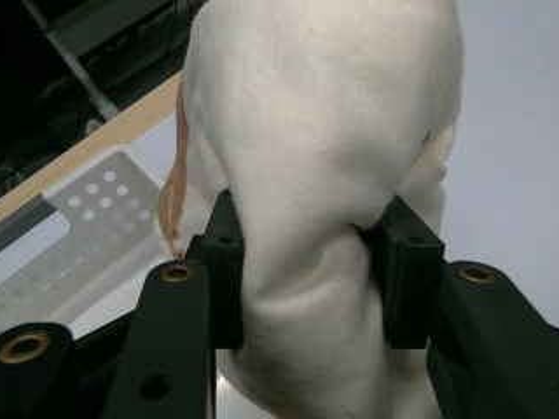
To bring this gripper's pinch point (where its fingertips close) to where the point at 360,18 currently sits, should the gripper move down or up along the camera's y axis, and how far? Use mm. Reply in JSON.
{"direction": "up", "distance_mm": 37}

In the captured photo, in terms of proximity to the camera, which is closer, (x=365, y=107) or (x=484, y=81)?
(x=365, y=107)

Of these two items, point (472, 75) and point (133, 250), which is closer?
point (133, 250)

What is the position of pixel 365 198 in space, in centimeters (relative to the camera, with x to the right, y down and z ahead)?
(1.8, -0.2, 7.8)

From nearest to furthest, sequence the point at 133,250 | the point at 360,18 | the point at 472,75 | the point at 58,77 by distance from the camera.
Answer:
the point at 360,18 < the point at 133,250 < the point at 472,75 < the point at 58,77

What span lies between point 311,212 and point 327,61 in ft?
0.092

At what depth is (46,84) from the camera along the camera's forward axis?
5.851ft

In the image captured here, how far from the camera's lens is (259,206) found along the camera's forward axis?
0.249ft

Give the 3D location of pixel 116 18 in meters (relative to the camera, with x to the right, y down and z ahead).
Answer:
(-0.632, -0.740, 1.456)

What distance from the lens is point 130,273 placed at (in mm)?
301

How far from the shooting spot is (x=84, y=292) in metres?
0.299

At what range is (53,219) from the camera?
14.27 inches

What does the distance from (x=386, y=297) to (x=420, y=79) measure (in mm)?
46

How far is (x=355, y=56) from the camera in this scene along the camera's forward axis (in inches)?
2.73

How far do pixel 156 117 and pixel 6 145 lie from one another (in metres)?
1.590

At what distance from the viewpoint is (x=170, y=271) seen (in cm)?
7.5

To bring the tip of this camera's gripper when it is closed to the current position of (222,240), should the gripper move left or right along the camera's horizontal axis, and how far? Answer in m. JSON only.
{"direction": "left", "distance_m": 0.021}

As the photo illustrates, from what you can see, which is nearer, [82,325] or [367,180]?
[367,180]

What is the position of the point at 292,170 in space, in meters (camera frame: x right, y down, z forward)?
(0.002, -0.007, 0.073)

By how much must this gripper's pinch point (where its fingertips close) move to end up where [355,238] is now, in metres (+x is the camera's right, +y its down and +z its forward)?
(0.007, 0.004, -0.027)

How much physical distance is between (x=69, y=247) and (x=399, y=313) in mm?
269

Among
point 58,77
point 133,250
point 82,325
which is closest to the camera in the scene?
point 82,325

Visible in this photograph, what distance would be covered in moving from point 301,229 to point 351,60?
0.033 meters

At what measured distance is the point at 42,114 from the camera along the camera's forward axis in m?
1.707

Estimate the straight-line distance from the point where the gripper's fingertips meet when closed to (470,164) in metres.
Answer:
0.221

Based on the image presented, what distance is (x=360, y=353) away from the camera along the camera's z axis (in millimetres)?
81

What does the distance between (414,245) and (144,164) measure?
210 mm
